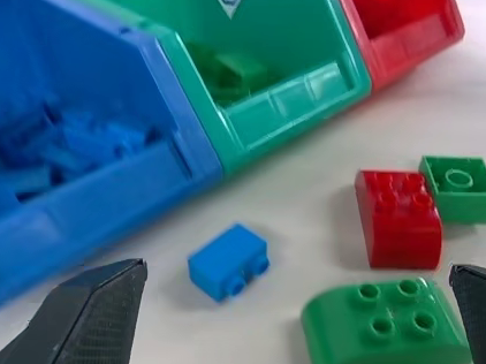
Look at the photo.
[request] Estimate the width of the small blue block seen at (220,270): is it above 0.7 inches?
Options: Yes | No
[reply] Yes
[request] If the small blue block seen at (220,270) stays put, which way does the green block seen at (379,328) go to reach it, right or left?
Options: left | right
[reply] left
[request] In the picture, would the small blue block seen at (220,270) be moved right or left to get to the red block seen at (400,218)?
Options: right | left
[reply] right
[request] From what you can see on screen, is the red block seen at (400,218) up or down from the green block seen at (379,328)?
Options: down | up
[reply] up
[request] If the green block seen at (379,328) were slid to the small blue block seen at (220,270), which way would it move in the image, down or up?
Options: down | up
[reply] up
